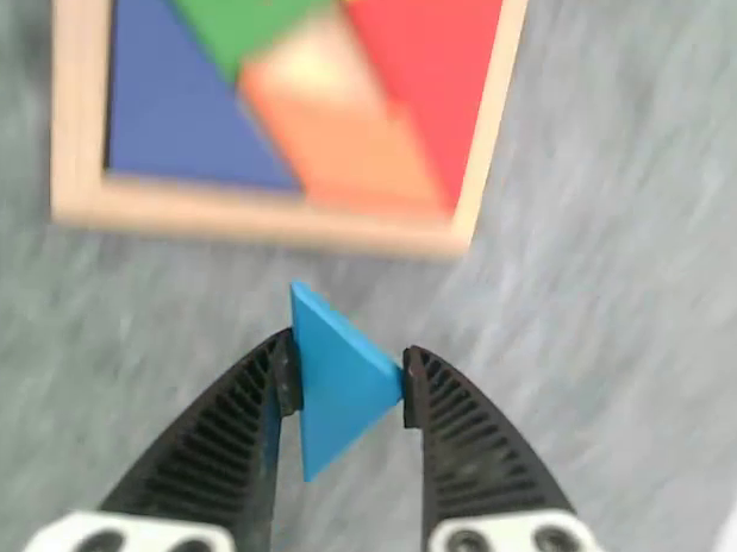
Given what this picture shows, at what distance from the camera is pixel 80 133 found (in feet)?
0.39

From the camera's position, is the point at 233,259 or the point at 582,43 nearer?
the point at 233,259

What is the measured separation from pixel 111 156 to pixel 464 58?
0.10 meters

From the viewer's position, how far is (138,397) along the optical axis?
152mm

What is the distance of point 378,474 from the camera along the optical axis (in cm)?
20.6

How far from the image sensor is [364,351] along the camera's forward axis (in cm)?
12.2

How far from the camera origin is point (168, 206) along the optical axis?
132 millimetres

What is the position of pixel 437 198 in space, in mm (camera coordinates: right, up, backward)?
(22, 24, -166)

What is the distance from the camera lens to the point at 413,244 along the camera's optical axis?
0.552ft

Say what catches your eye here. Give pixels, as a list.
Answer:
- light blue triangle (333,397)

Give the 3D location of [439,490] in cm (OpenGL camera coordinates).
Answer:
(1.1, -3.3, -8.4)

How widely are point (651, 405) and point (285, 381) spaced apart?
0.24m

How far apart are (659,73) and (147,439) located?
0.728 ft

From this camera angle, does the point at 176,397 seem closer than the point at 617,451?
Yes

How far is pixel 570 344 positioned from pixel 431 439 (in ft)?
0.52

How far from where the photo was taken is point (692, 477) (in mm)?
332

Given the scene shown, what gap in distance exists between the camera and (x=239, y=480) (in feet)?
0.28

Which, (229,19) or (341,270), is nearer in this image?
(229,19)
